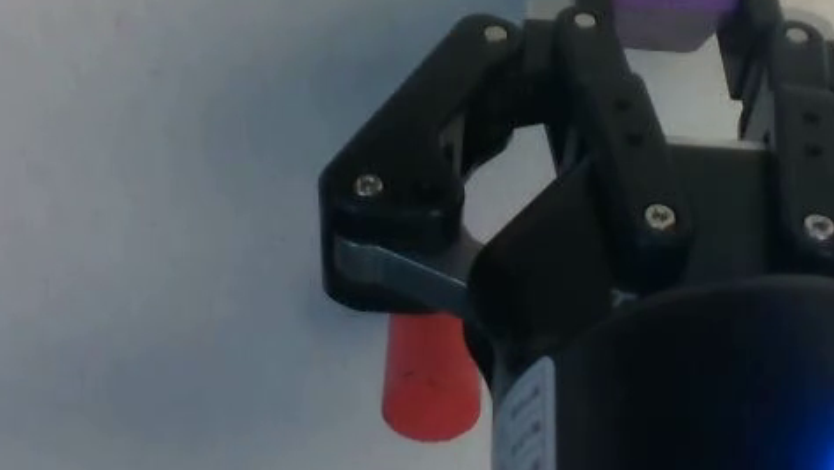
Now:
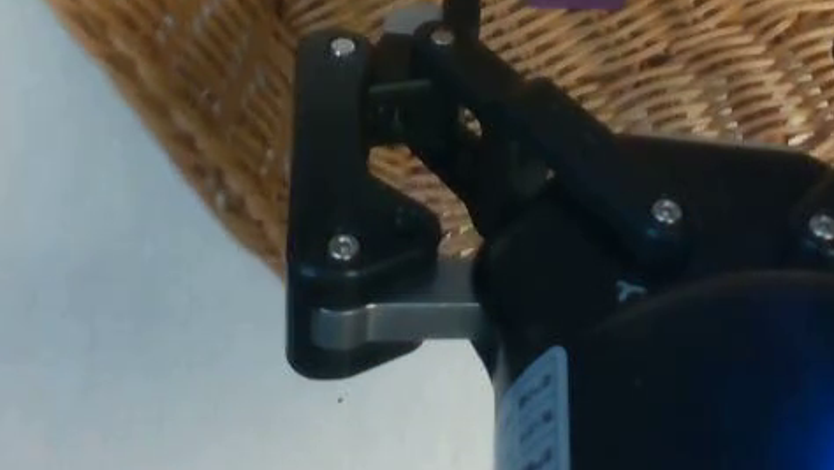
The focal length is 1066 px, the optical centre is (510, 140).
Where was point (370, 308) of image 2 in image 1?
moved
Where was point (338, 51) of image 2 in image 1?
moved
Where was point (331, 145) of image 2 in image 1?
moved
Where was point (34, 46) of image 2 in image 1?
out of view
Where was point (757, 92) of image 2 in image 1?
out of view
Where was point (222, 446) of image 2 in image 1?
out of view
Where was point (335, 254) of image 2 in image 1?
moved
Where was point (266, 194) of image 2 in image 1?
out of view
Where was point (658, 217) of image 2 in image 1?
moved
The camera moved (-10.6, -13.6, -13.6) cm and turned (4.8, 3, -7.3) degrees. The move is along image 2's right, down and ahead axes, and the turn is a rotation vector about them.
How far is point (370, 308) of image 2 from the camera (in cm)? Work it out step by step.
Match in image 1: it moved, so can't triangulate
Depth by eye ≈ 14.8 cm
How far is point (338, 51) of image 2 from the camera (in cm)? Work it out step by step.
Match in image 1: it moved, so can't triangulate
Depth by eye ≈ 18.2 cm
